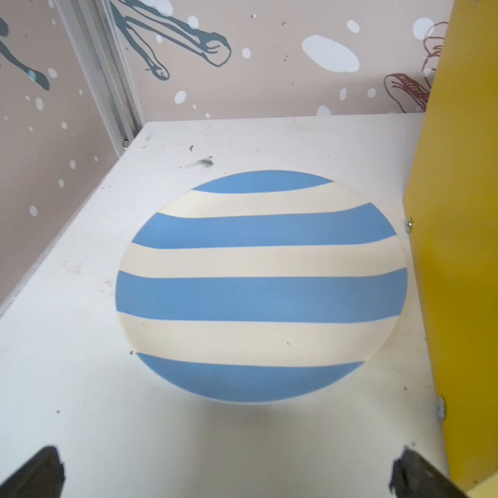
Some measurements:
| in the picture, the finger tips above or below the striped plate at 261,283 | below |
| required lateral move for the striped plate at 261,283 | right |
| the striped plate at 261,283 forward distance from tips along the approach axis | 14.6 cm |
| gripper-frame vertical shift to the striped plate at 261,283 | 2.7 cm down |
